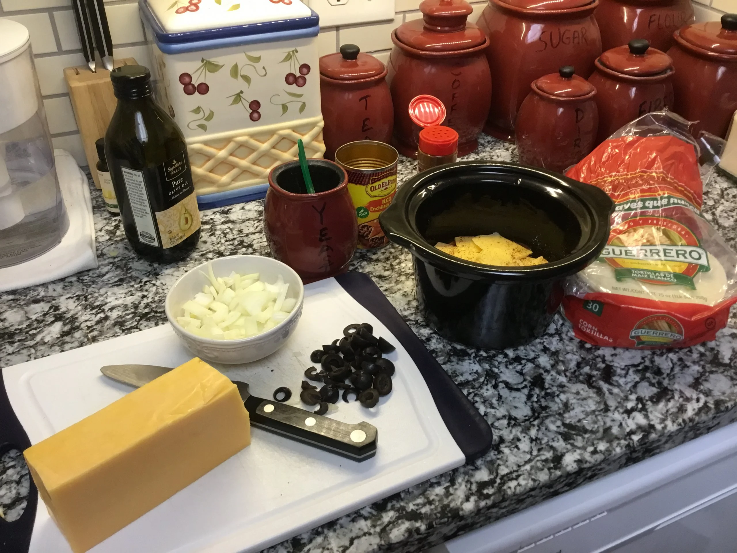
Query: Determine whether the red ceramic jar at (311, 220) or the kitchen knife at (276, 416) is closer to the camera.
Result: the kitchen knife
Query: Report the longest visible dimension of the green olive oil bottle at (150, 172). (Unit: centimeters)
Result: approximately 19.8 cm
Query: Sanity check: how long is the kitchen knife at (276, 416) really, in centimeters?
Result: approximately 23.6 cm
